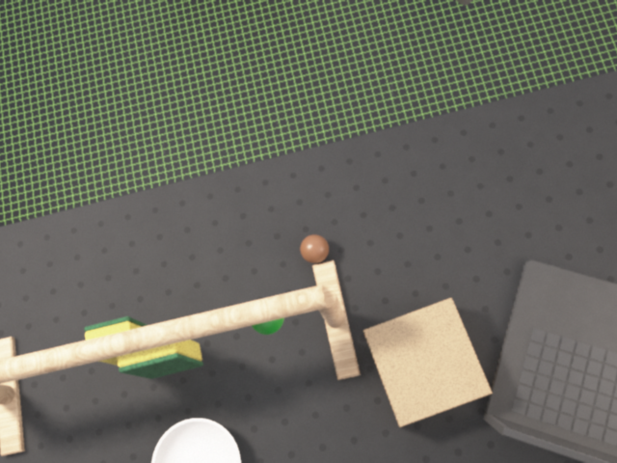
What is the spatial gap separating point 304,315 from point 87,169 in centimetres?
129.7

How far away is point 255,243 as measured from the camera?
3.316 ft

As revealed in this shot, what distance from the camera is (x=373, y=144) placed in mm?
1031

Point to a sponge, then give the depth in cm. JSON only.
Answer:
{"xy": [162, 360], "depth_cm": 80.9}

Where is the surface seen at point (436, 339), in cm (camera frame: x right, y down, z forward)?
(16.0, 13.5, 88.4)

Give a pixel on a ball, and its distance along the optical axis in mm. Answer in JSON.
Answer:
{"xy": [314, 249], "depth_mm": 958}

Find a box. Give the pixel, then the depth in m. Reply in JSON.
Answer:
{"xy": [426, 362], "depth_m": 0.878}

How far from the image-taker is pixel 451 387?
866 mm

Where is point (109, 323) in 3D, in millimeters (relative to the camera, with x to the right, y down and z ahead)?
(-243, 112, 855)

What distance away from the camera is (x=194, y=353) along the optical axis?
0.88 m

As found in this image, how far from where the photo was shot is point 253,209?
1.02m

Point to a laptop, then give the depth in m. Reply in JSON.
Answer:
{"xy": [603, 371], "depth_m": 0.897}

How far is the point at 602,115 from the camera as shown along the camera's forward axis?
1.00 metres

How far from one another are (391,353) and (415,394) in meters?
0.06

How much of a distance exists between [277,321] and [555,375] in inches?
14.55

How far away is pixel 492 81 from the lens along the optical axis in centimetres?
198.6

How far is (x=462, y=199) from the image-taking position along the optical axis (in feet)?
3.26
